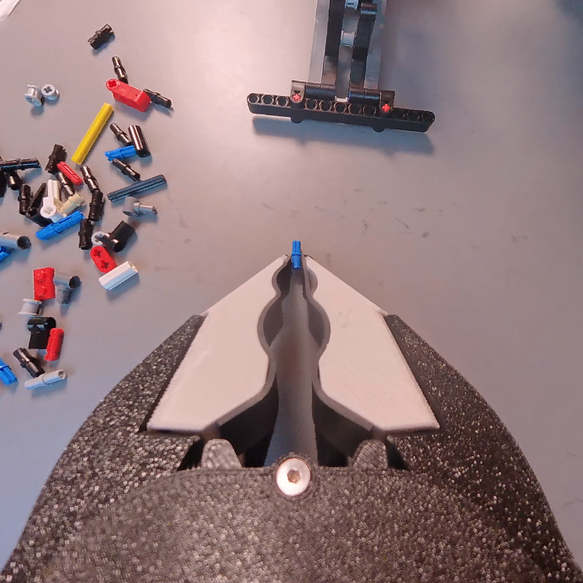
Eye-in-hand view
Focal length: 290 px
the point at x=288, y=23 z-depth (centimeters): 18.6
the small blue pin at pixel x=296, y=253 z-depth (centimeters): 15.0
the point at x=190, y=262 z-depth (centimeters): 15.7
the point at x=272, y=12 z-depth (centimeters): 18.7
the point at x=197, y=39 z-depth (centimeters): 18.4
